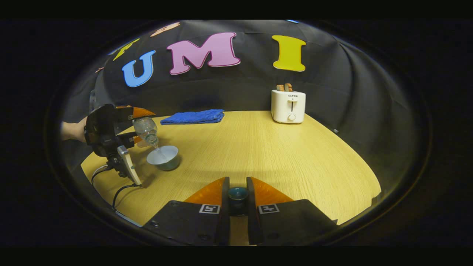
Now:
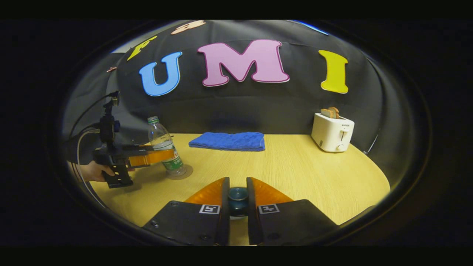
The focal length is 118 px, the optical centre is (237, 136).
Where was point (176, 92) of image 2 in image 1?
[150, 81]
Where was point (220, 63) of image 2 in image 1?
[183, 56]
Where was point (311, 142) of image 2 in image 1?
[268, 115]
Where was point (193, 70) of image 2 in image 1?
[163, 63]
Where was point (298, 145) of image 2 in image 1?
[254, 118]
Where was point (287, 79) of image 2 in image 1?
[238, 62]
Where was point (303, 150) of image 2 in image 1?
[254, 121]
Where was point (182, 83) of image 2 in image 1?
[154, 74]
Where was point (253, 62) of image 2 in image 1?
[209, 52]
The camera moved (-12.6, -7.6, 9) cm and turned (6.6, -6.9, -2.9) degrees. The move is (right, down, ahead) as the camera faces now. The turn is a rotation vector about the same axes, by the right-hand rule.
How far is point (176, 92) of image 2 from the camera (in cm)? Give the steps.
Same point in image 1: (150, 81)
Lens distortion: too large to triangulate
Estimated depth ≈ 53.0 cm
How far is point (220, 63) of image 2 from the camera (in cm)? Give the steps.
Same point in image 1: (183, 56)
Lens distortion: too large to triangulate
Estimated depth ≈ 42.3 cm
